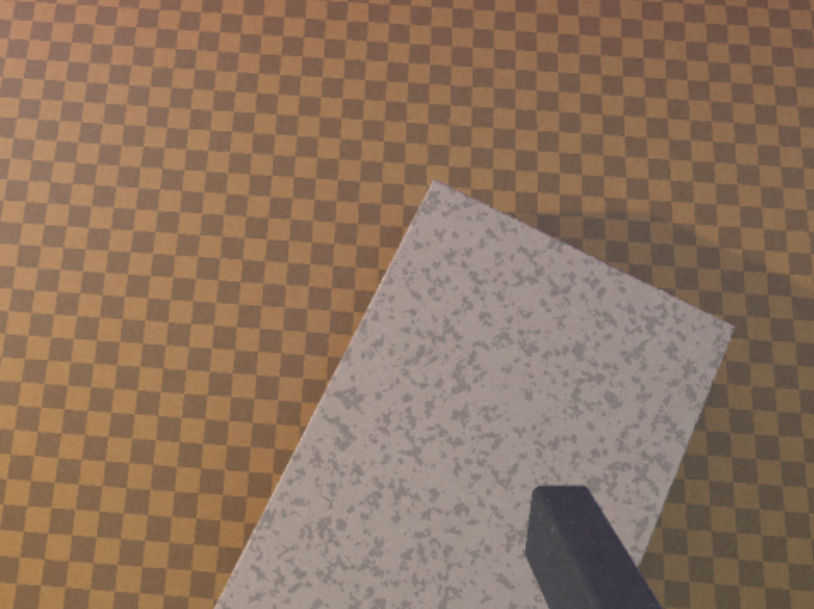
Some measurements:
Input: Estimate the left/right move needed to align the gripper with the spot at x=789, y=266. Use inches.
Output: right by 10.1 inches
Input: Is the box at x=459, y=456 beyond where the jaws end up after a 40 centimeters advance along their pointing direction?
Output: no
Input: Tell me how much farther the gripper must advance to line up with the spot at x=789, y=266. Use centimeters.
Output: about 27.3 centimeters
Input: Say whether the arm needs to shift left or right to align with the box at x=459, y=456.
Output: right
